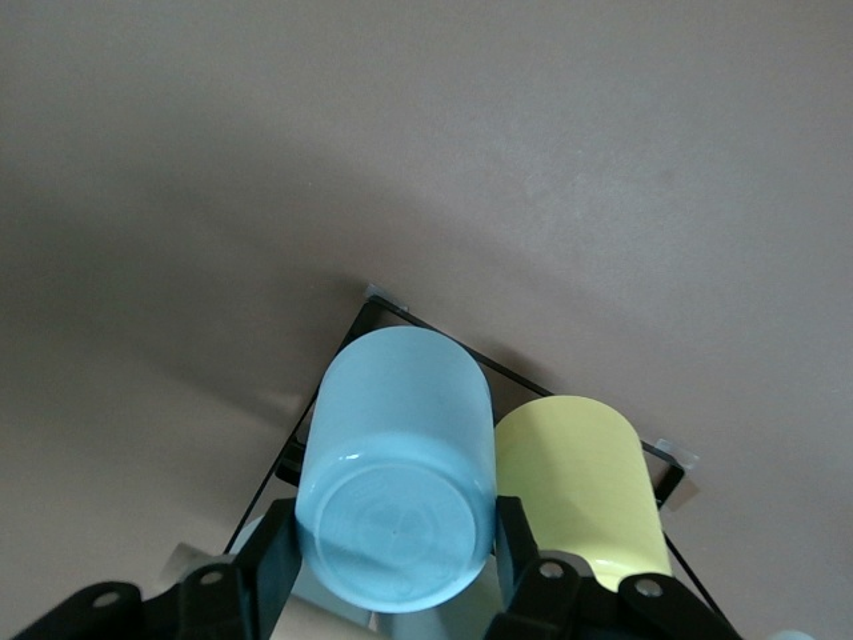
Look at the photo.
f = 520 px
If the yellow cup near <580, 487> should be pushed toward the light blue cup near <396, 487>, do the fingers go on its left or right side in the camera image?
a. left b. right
b.
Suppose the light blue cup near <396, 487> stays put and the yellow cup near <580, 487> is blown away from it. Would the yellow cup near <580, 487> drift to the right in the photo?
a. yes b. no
a.
